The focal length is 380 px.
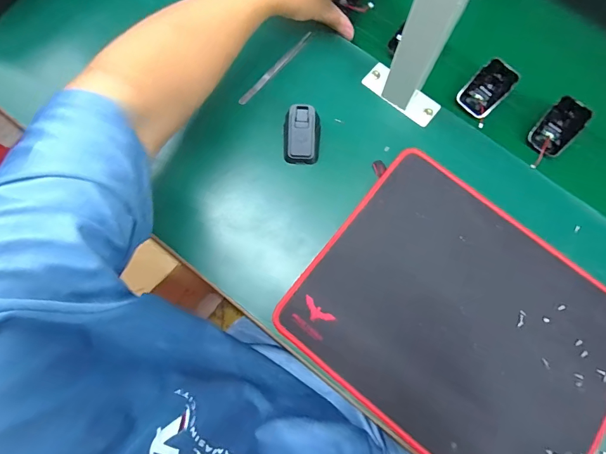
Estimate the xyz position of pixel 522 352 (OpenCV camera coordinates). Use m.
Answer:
(0.239, 0.135, 0.418)

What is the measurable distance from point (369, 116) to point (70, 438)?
0.43m

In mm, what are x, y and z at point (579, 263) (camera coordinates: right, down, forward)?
(333, 43, 451)

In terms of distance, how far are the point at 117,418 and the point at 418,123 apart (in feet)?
1.39

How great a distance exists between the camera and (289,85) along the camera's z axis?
0.48 meters

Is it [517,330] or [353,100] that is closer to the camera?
[517,330]

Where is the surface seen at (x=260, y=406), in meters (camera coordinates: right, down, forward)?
(-0.042, 0.180, 0.406)

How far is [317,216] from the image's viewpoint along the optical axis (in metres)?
0.46

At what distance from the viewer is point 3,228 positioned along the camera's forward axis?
23.3 cm

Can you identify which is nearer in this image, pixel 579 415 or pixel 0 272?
pixel 0 272

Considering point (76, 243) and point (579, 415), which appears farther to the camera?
point (579, 415)

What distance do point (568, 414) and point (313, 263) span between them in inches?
12.15

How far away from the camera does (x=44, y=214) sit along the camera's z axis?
24.7 centimetres

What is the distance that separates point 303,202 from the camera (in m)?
0.46

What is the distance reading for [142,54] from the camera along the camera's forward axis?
1.152 feet

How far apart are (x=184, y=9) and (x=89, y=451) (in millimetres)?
368

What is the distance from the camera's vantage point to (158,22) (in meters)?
0.36

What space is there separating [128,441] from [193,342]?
0.494 ft

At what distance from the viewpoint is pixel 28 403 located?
0.19 m

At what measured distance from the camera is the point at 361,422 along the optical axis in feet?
1.59

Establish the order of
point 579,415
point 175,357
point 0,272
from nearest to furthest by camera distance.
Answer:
point 0,272
point 175,357
point 579,415

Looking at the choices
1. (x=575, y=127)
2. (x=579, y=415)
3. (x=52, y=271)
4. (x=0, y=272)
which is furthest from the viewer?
(x=575, y=127)

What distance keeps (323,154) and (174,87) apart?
0.618 ft
